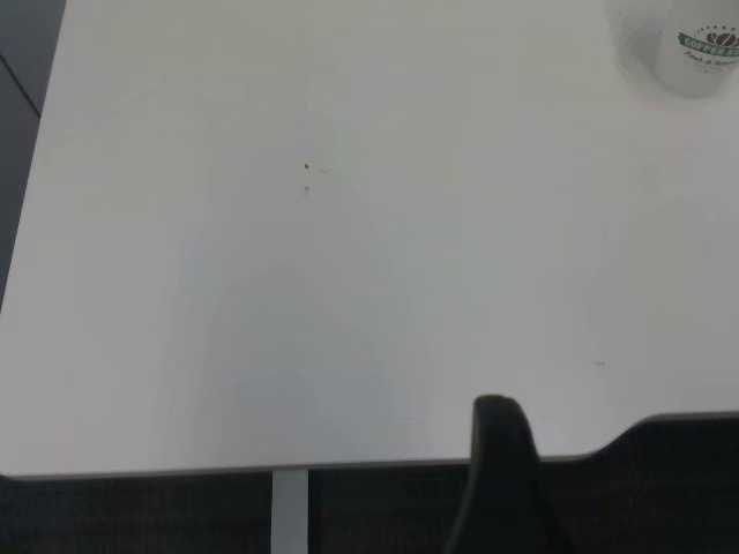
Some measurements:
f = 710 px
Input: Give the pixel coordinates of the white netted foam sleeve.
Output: No white netted foam sleeve in this image
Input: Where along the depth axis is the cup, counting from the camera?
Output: ~54.9 cm
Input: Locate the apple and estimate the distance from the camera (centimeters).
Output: Not in frame
